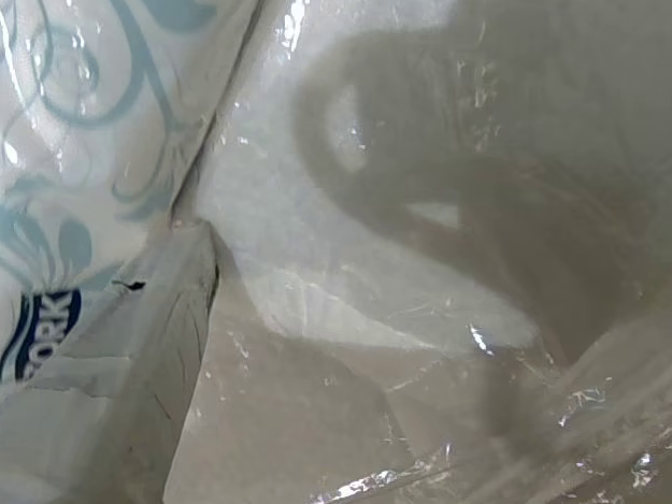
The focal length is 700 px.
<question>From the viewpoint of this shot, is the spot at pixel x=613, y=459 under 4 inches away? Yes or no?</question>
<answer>No</answer>
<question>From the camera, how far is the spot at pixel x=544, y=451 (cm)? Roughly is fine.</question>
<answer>Roughly 16 centimeters</answer>
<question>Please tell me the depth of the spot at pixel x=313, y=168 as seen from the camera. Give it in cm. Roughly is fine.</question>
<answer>Roughly 13 centimeters</answer>
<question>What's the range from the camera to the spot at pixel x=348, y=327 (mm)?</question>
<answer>Roughly 152 millimeters</answer>
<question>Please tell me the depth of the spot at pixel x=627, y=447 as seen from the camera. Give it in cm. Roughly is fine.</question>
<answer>Roughly 15 centimeters</answer>
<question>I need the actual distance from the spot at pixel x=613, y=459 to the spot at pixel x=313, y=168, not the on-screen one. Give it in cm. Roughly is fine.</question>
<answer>Roughly 10 centimeters</answer>
